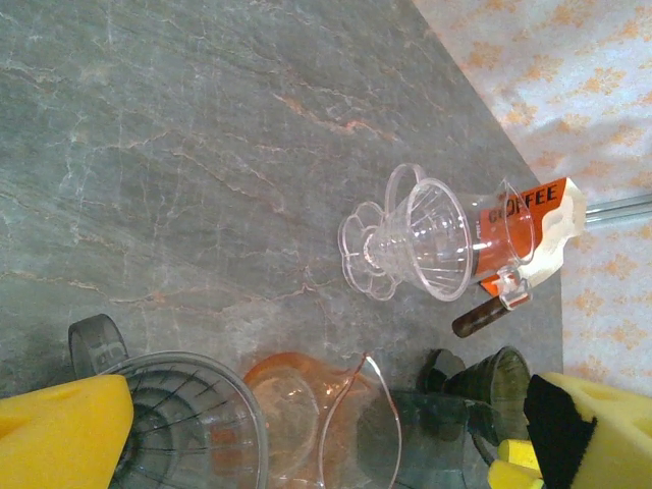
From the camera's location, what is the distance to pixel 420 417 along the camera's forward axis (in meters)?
0.39

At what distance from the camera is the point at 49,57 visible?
22.9cm

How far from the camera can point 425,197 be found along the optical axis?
363 millimetres

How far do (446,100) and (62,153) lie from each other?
0.52 m

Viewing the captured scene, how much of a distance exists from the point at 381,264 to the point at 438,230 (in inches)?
2.58

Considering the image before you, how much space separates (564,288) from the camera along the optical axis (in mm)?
877

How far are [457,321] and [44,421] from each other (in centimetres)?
41.9

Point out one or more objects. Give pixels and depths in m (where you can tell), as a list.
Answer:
- filter pack [546,200]: 0.522 m
- clear dripper [429,238]

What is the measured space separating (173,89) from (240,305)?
0.526ft

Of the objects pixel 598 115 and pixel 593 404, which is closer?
pixel 593 404

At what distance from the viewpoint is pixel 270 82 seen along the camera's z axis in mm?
346

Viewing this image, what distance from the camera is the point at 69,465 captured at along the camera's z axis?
0.07 m

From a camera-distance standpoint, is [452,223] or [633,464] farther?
[452,223]

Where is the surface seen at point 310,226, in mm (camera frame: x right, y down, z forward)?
(-9, -17, 352)

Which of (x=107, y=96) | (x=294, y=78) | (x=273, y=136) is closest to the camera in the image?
(x=107, y=96)

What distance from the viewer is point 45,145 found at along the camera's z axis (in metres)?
0.22

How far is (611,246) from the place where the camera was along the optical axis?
0.84 m

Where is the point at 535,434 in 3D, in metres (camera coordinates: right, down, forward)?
(0.049, 0.043, 0.090)
